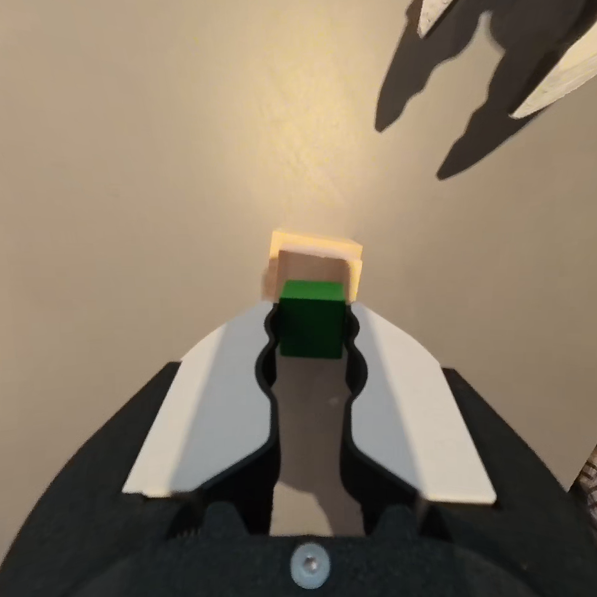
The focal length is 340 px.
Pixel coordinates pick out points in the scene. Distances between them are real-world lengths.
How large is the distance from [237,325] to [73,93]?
0.676 feet

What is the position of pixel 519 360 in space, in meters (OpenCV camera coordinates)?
(0.177, 0.051, 0.258)

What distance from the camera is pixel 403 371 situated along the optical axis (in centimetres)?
9.0

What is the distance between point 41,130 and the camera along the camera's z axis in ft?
0.749

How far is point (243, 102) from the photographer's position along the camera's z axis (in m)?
0.222

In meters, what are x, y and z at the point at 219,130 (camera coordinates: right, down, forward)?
(-0.048, -0.102, 0.226)

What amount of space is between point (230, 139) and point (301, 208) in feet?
0.197

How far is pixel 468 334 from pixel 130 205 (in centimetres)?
25.8

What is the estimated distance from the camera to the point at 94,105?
0.224 metres

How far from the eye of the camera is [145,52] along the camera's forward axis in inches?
8.57

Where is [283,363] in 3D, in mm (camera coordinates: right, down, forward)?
(-10, 53, 262)

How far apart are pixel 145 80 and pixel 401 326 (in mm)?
228

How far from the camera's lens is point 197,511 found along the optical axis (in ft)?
0.197

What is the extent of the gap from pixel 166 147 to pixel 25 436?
25.8cm

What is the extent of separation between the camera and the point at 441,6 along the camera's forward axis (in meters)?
0.131

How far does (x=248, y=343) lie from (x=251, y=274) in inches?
5.90

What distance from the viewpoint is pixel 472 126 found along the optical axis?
22.2 cm

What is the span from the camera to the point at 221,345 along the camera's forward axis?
100 millimetres
